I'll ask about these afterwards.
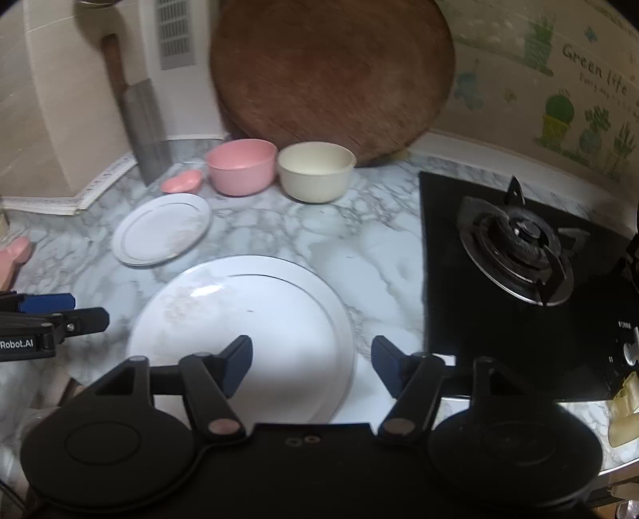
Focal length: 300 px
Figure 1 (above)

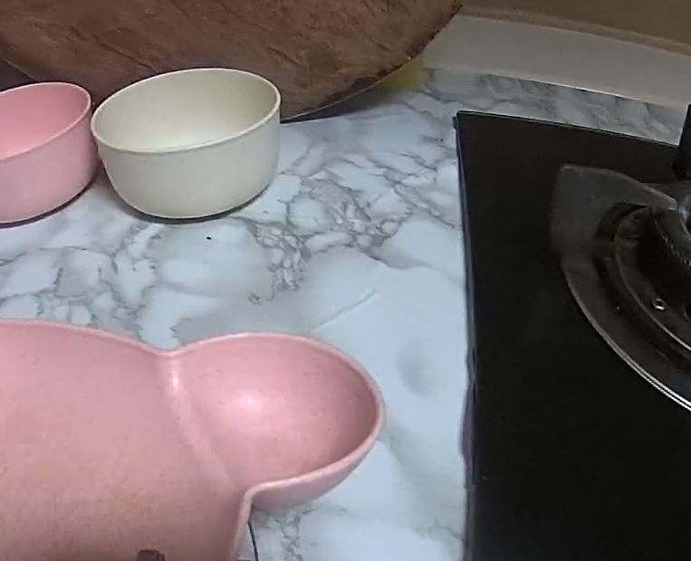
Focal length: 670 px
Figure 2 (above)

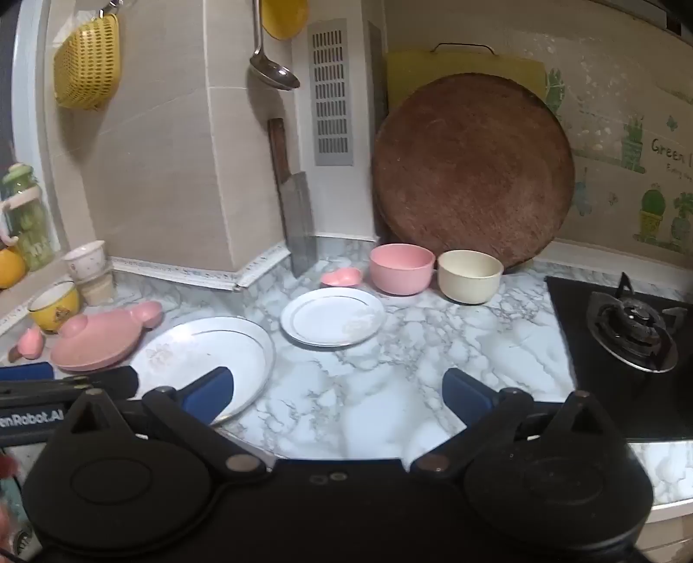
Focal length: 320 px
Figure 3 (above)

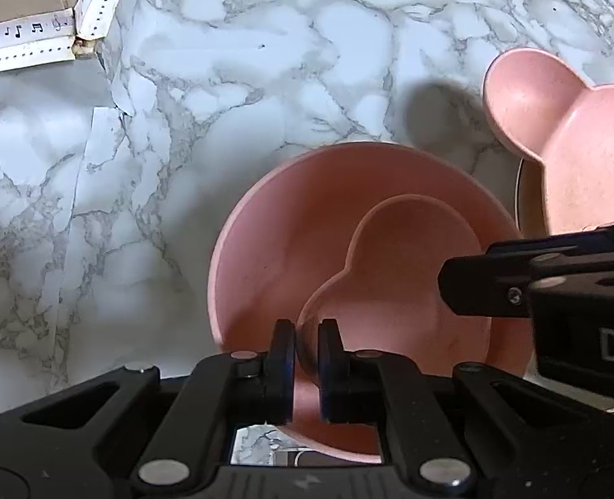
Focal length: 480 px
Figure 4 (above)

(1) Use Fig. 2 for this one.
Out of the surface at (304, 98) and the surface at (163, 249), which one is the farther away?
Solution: the surface at (304, 98)
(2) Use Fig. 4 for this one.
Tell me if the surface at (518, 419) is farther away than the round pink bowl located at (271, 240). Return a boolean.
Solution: false
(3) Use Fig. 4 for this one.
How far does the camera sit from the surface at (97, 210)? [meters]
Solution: 0.25 meters
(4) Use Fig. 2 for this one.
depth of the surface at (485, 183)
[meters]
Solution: 0.42 meters
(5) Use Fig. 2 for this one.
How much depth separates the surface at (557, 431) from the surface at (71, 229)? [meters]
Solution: 0.12 meters
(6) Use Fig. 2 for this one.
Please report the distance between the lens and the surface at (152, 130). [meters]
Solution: 0.43 meters
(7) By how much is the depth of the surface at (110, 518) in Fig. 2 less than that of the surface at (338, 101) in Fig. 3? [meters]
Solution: 0.35 meters
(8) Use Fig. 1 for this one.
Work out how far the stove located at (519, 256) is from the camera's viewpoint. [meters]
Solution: 0.31 meters
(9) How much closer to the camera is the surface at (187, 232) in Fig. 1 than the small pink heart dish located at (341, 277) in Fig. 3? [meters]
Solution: 0.21 meters
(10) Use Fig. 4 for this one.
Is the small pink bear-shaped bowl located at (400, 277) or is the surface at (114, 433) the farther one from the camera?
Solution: the small pink bear-shaped bowl located at (400, 277)
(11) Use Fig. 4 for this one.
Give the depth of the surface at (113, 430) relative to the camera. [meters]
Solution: 0.07 meters
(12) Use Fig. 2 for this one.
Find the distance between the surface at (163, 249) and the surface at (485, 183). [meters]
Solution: 0.20 meters
